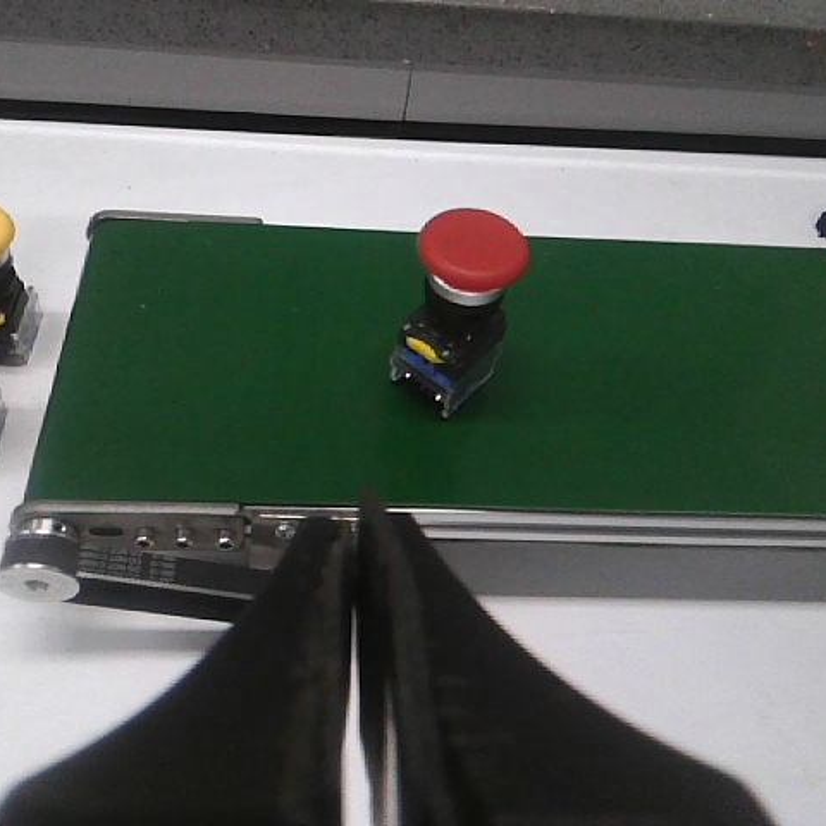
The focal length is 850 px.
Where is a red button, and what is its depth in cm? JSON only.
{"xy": [472, 248], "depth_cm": 29.9}
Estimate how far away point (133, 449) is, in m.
0.32
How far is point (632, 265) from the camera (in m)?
0.40
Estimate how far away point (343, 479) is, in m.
0.32
